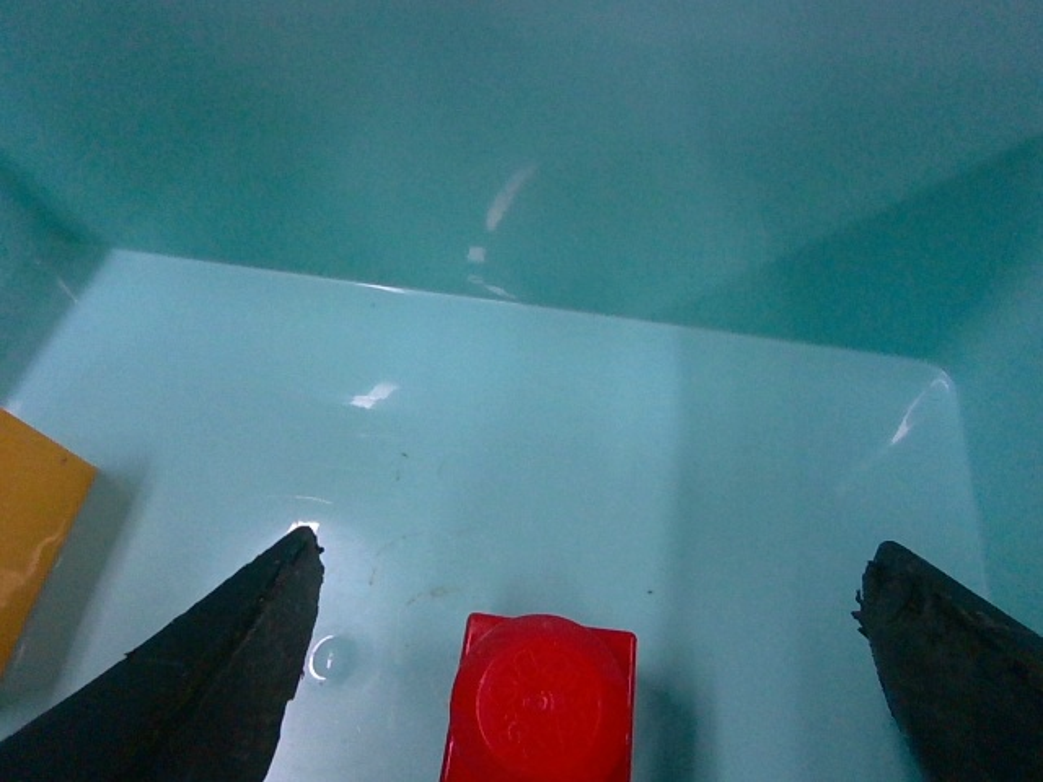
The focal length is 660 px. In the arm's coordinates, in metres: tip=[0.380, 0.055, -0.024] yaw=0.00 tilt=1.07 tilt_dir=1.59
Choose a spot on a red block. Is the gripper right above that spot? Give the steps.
Red block: at (538, 701)
Going straight down, the gripper lands at: (581, 635)
Gap right in the picture: about -0.008 m
Gap up in the picture: about -0.020 m
Picture right, in the arm's axes = (cos(yaw), sin(yaw)) = (cos(0.00), sin(0.00)) = (1.000, 0.000)
Picture up, in the arm's axes = (-sin(yaw), cos(yaw)) = (0.000, 1.000)
Move = gap right * picture right + gap up * picture up = -0.008 * (1.000, 0.000) + (-0.020) * (0.000, 1.000) = (-0.008, -0.020) m
Target = tip + move = (0.380, 0.055) + (-0.008, -0.020) = (0.372, 0.035) m
Length of the move = sqrt((-0.008)^2 + (-0.020)^2) = 0.022 m
Lined up (within 0.02 m)? 0.022 >= 0.02, so no
